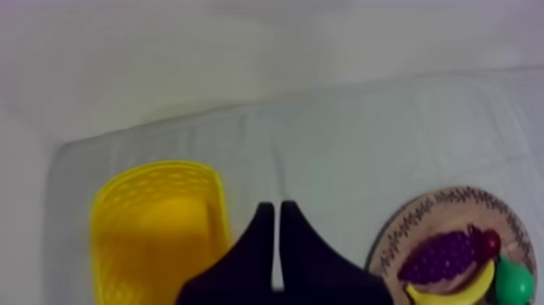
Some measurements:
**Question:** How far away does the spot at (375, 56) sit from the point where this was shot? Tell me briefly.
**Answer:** The spot at (375, 56) appears at a camera distance of 19.5 in.

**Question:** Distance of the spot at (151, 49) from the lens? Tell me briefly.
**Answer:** The spot at (151, 49) has a depth from the camera of 16.3 in.

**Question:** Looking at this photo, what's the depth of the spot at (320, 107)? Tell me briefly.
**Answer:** From where the picture was taken, the spot at (320, 107) is about 21.6 in away.

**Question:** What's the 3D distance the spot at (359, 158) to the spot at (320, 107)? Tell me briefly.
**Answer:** The distance of the spot at (359, 158) from the spot at (320, 107) is about 4.6 in.

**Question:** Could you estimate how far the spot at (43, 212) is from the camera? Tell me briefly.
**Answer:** In this image, the depth of the spot at (43, 212) is roughly 19.5 in.

